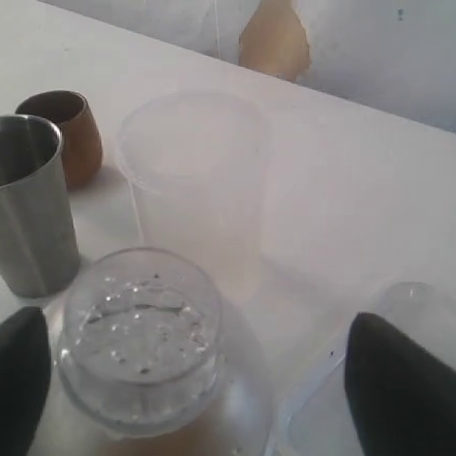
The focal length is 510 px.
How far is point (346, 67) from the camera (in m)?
0.604
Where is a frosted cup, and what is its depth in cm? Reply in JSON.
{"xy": [181, 195], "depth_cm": 30.2}
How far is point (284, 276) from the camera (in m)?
0.404
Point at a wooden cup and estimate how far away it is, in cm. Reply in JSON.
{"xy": [64, 108], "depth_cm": 48.9}
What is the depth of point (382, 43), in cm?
56.2
